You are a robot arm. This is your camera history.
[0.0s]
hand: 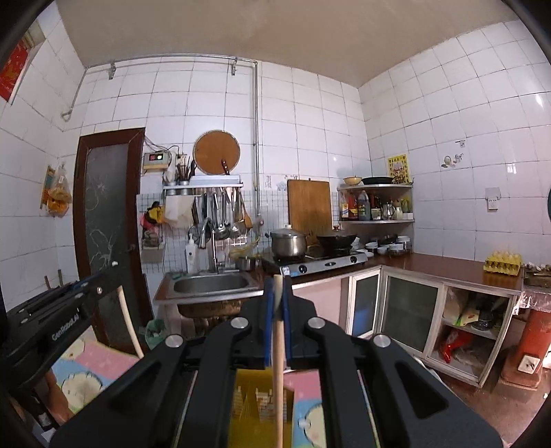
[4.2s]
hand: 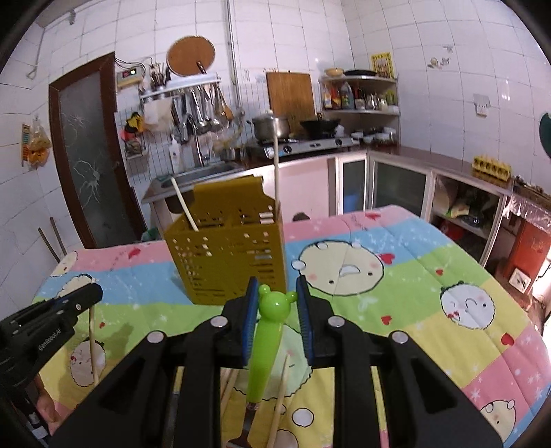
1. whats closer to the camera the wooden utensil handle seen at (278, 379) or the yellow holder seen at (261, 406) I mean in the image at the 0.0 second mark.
The wooden utensil handle
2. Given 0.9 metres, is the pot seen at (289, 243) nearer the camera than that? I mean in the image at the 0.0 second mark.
Nope
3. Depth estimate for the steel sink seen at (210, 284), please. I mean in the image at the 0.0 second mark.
~1.21 metres
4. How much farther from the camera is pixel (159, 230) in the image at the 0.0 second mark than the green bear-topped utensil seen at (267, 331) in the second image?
1.26 metres
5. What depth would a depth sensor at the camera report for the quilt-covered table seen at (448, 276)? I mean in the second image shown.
~0.25 metres
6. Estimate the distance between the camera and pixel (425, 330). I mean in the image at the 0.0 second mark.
~1.04 metres
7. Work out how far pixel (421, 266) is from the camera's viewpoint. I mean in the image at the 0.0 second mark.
~1.26 metres
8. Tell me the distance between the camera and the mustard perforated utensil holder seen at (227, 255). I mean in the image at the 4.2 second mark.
~0.26 metres
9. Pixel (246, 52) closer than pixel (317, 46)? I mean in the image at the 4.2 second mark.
Yep
